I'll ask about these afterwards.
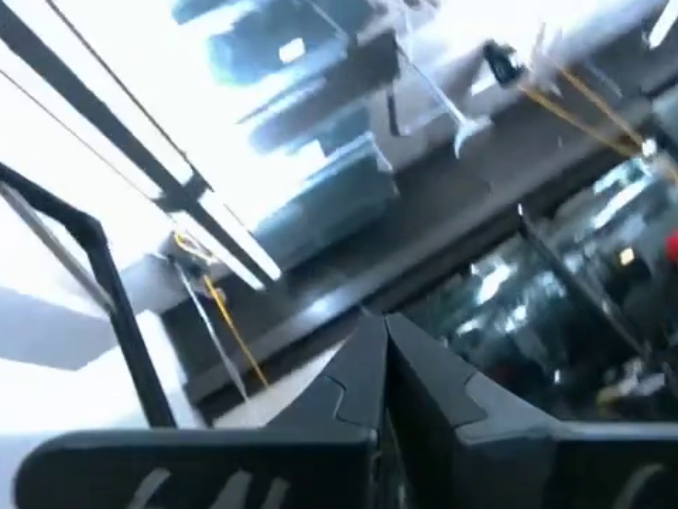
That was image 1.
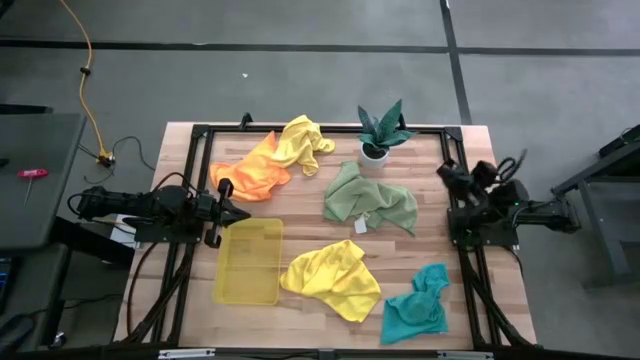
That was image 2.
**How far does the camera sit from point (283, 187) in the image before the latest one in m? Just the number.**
3.67

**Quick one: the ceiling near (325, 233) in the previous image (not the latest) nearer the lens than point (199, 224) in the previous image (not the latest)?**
no

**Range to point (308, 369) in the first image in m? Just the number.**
4.46

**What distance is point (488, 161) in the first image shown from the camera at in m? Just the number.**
4.43

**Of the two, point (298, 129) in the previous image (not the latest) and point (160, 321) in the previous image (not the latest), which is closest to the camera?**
point (298, 129) in the previous image (not the latest)

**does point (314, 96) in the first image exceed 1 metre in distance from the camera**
yes

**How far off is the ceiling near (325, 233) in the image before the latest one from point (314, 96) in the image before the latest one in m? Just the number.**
1.67

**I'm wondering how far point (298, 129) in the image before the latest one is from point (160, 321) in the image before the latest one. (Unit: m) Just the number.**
2.67

